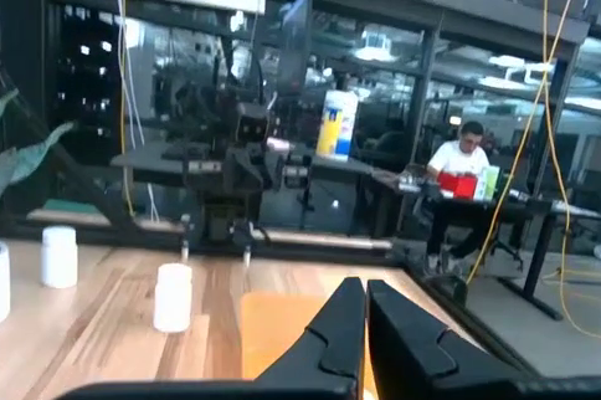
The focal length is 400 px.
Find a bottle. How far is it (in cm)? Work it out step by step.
Pixel: (60, 249)
Edges: (59, 226), (59, 287)
Size in the image = 287 - 226 = 61 px
Real size ≈ 8.0 cm
Distance = focal length · real size / size in the image = 400 · 8.0 / 61 = 52.5 cm
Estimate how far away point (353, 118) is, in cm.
141.4
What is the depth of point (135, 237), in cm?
70.6
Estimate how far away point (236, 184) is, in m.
0.55
